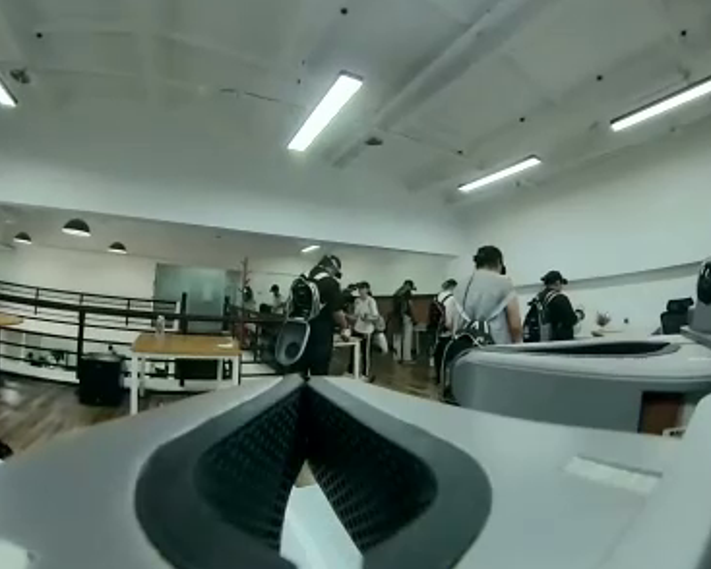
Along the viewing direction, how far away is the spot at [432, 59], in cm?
about 229.6 centimetres
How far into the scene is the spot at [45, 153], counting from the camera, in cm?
about 205.3 centimetres
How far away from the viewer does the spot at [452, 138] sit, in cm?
about 350.6 centimetres
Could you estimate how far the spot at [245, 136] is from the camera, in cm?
about 345.6 centimetres
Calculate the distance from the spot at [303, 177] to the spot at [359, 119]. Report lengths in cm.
about 117.6 centimetres
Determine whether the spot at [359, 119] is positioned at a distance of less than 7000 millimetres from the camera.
yes
